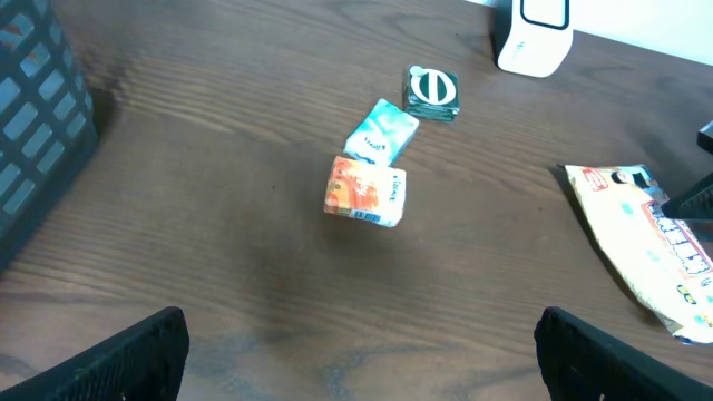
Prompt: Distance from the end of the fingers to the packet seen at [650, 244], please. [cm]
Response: 41.8

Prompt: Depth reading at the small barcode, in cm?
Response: 34.7

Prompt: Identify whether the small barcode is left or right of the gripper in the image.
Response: right

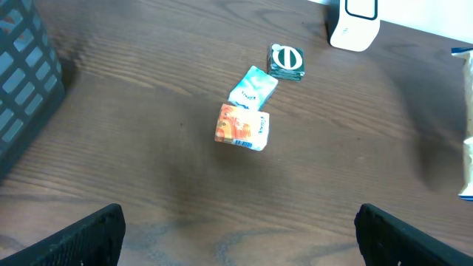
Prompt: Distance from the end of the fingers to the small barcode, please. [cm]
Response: 25.2

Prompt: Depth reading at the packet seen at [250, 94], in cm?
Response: 37.3

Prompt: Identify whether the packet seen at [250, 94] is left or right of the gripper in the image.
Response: right

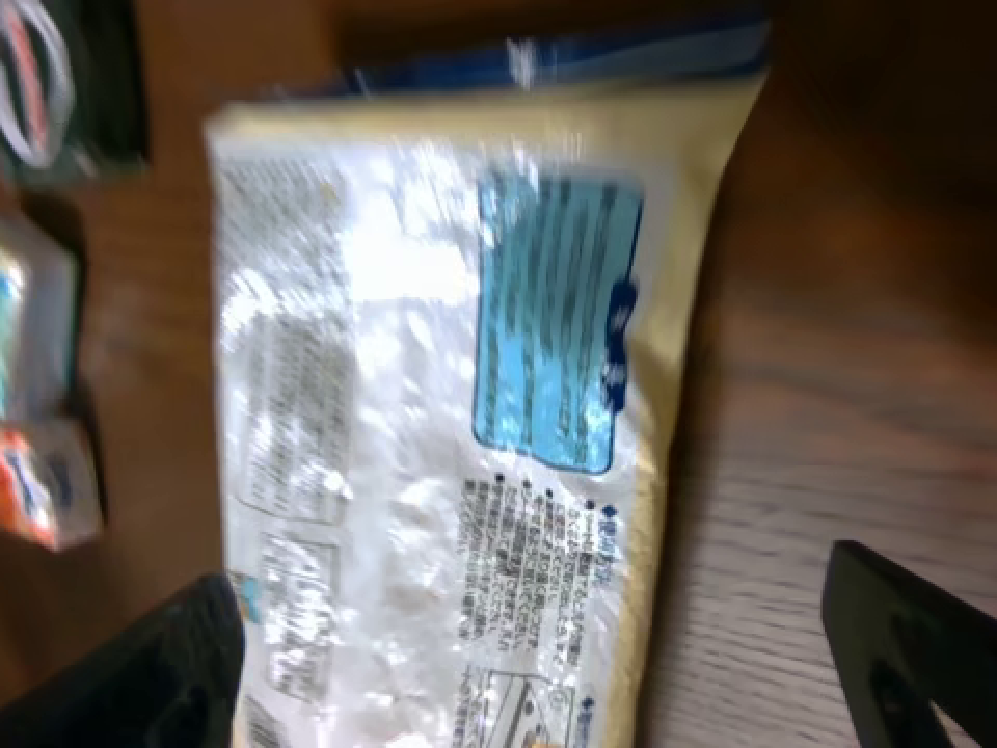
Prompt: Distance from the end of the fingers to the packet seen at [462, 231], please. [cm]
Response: 7.4

